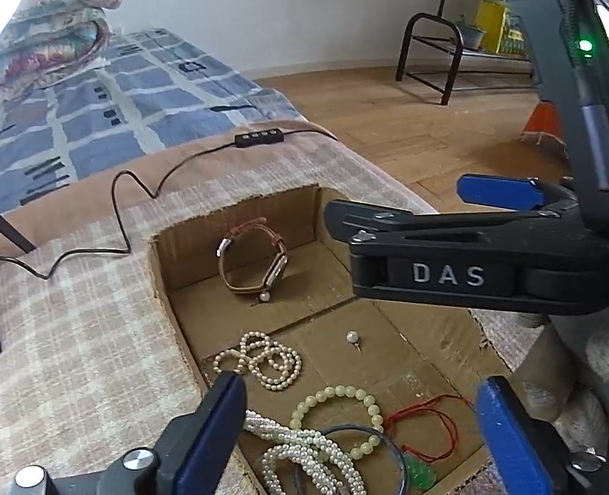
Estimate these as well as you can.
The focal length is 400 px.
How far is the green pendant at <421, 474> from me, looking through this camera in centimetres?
around 21.9cm
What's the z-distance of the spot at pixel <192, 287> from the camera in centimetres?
around 33.6cm
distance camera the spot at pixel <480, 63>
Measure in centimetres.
around 218.4cm
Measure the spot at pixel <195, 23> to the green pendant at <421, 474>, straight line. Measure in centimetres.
around 164.1cm
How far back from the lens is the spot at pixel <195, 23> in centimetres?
around 138.0cm
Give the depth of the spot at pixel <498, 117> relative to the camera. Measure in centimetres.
around 165.4cm
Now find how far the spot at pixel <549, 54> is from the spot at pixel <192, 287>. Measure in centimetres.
around 30.9cm
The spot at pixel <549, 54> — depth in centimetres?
around 9.1cm
